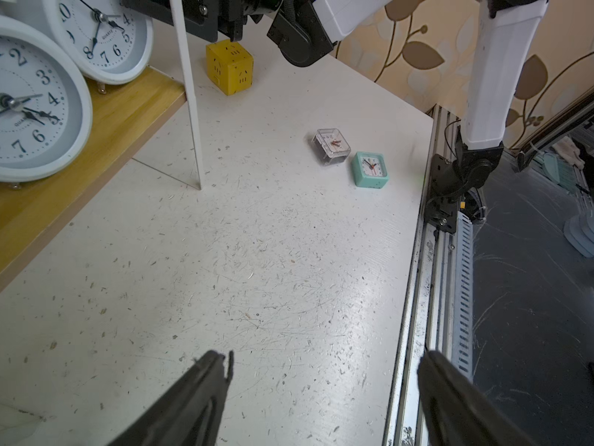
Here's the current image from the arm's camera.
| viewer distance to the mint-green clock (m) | 0.464 |
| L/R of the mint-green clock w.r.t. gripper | right |
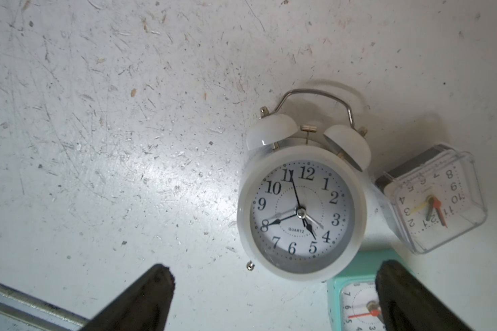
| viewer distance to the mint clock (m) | 0.173 |
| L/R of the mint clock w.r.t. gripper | right |
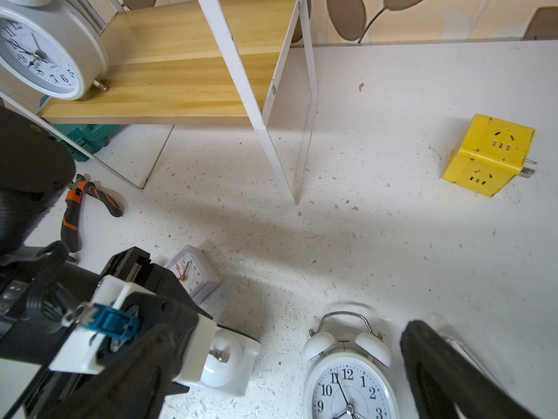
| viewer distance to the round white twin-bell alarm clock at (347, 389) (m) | 0.216 |
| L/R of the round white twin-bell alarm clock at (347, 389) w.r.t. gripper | right |
